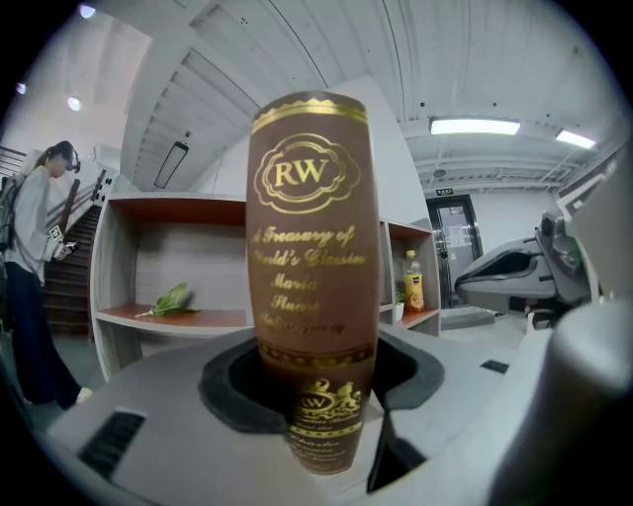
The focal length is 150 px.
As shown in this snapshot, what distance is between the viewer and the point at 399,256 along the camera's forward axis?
0.534 m

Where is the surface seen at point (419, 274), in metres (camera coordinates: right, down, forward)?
(0.342, 0.077, 0.449)

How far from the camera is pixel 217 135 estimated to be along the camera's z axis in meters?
1.397

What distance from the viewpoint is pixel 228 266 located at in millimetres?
320

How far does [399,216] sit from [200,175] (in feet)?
9.719

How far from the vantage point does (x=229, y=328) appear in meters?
0.187

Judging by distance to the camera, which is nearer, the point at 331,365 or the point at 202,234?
the point at 331,365

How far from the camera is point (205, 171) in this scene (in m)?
1.870

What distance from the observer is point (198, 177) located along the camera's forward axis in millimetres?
1994

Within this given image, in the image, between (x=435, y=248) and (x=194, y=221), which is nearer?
(x=194, y=221)

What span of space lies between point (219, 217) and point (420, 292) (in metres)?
0.618

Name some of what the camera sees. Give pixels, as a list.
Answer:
- person [35, 256]

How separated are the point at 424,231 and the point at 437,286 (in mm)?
194

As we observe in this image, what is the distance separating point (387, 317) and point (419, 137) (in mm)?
2344

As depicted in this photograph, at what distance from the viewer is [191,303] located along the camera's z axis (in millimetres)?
267

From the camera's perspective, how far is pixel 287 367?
0.054 meters

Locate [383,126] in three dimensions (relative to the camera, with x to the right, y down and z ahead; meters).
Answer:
(0.397, -0.785, 0.721)

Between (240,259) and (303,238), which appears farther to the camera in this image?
(240,259)
